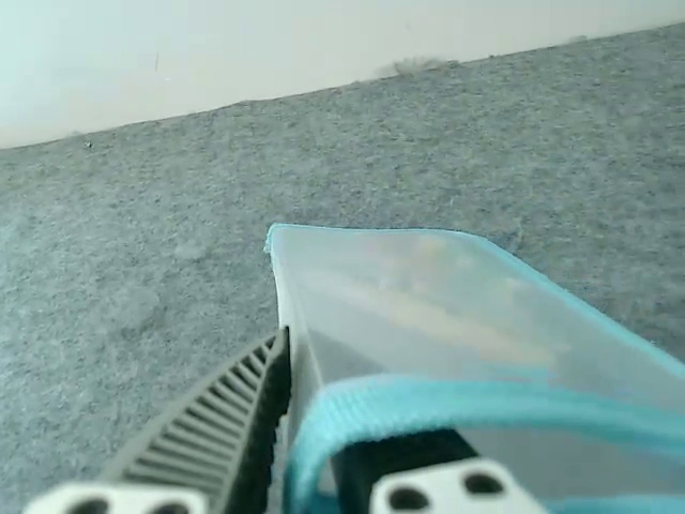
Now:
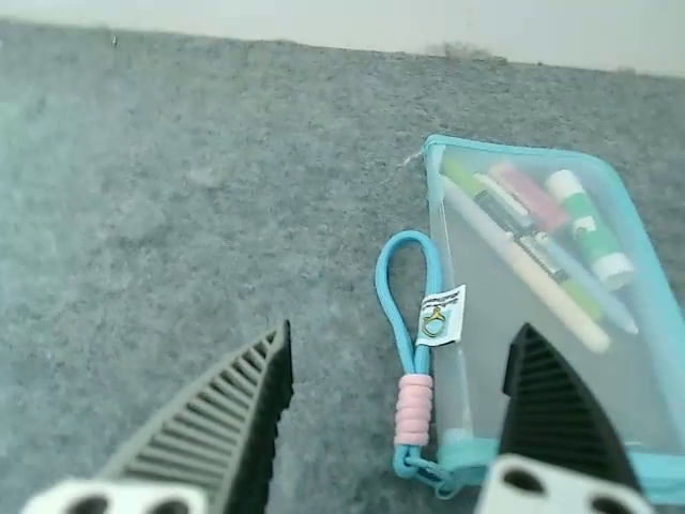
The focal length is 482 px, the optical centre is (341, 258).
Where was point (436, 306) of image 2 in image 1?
moved
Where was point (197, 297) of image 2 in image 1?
[203, 369]
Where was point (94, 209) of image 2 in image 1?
[94, 307]
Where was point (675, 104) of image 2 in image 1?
[636, 57]
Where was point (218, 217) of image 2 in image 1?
[210, 286]
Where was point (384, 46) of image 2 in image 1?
[338, 81]
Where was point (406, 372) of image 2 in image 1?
moved
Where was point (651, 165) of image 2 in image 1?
[624, 124]
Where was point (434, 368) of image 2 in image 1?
moved
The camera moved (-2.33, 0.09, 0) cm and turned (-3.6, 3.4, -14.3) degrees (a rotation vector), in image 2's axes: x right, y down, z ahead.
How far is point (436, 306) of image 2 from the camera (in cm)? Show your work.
Same point in image 1: it moved, so can't triangulate
Depth: about 24.2 cm
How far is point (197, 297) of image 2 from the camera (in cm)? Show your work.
Same point in image 1: (203, 369)
Lens distortion: small
Without the rotation = (203, 369) rotated by (3.6, -3.4, 14.3) degrees = (154, 298)
Shift in x = 154 - 197 = -43 px
Pixels from centre = 154 - 341 = -187 px
Depth = (focal length * move right - pixels from centre * move ahead) / shift = (482 * (-2.33) - (-187) * 0) / (-43) = (-1123.06 - 0) / (-43) = -1123.06 / (-43) = 26.1 cm
